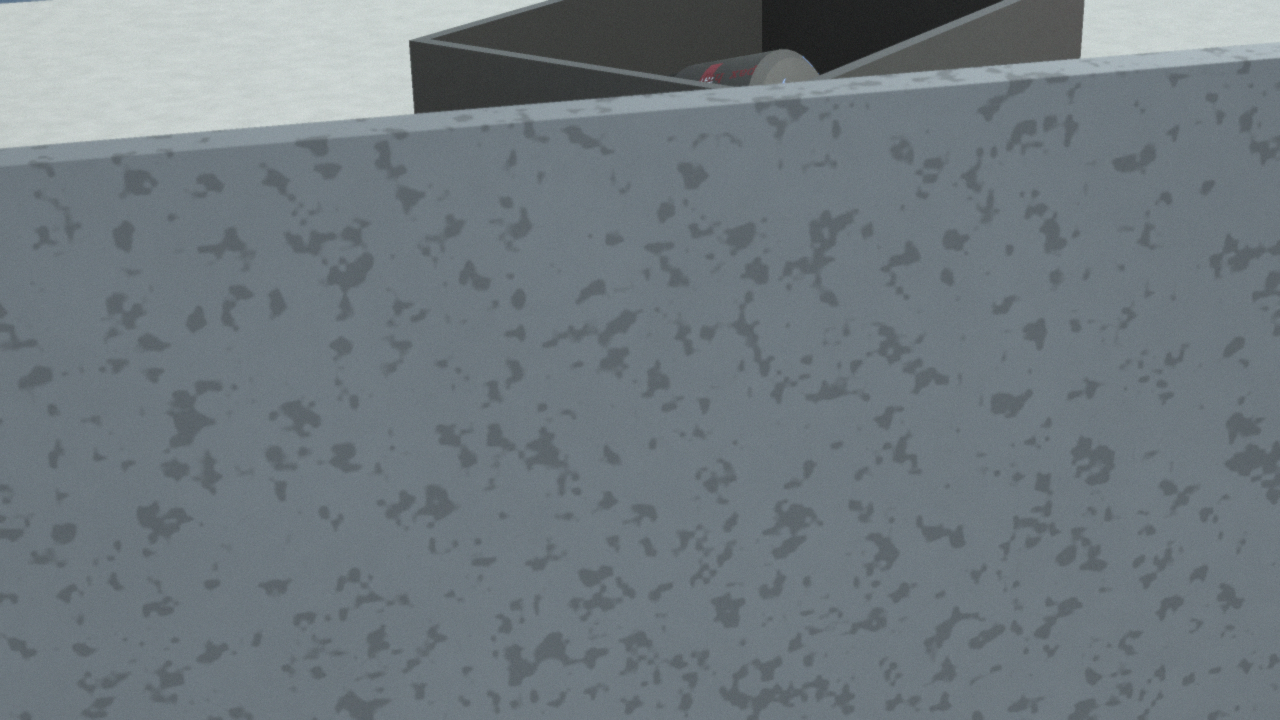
the spot at (786, 43) observed depth: 1.4 m.
the spot at (720, 56) distance from lens: 1.3 m.
depth at the spot at (184, 517): 0.6 m.
the spot at (786, 43) to the spot at (184, 517) straight line: 0.9 m.
